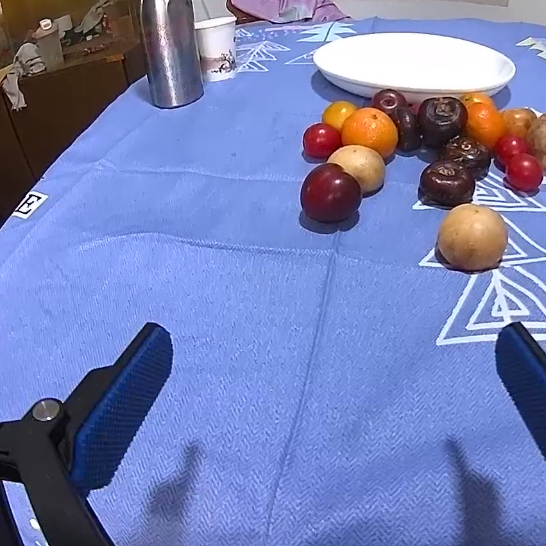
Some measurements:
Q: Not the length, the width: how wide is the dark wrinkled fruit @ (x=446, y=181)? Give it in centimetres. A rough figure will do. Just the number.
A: 4
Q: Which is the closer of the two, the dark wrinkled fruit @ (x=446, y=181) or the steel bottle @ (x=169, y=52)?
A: dark wrinkled fruit
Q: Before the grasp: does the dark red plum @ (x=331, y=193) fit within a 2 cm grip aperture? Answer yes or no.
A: no
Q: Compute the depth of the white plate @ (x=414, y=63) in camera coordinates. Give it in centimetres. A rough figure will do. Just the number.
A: 52
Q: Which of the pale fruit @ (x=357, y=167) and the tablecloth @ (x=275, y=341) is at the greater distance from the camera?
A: pale fruit
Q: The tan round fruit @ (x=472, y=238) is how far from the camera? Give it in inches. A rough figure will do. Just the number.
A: 9
